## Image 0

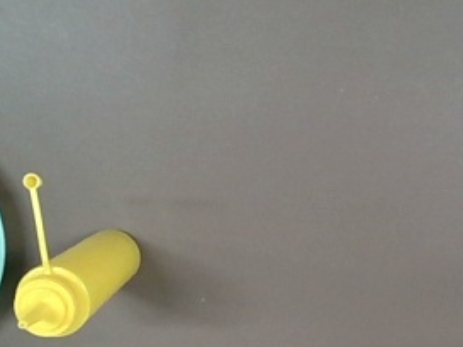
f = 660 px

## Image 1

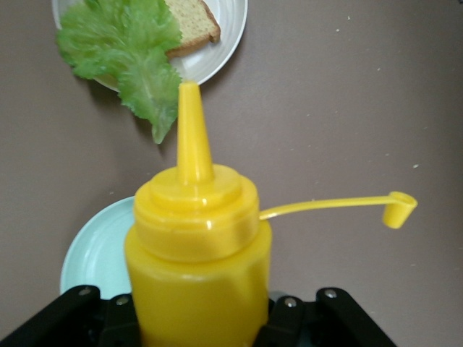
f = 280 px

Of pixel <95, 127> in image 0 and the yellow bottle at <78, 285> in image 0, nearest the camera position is the yellow bottle at <78, 285> in image 0.
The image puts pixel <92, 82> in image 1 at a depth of 31.4 cm.
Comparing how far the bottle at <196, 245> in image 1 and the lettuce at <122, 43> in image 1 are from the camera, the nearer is the bottle.
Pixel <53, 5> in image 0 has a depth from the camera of 55.4 cm.
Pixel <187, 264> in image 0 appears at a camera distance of 55.9 cm.
